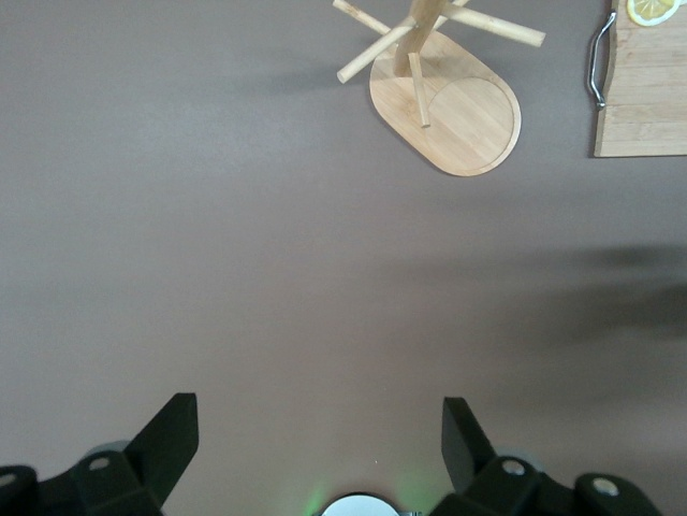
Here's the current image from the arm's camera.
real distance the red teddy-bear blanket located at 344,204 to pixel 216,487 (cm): not found
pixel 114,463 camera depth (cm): 10.7
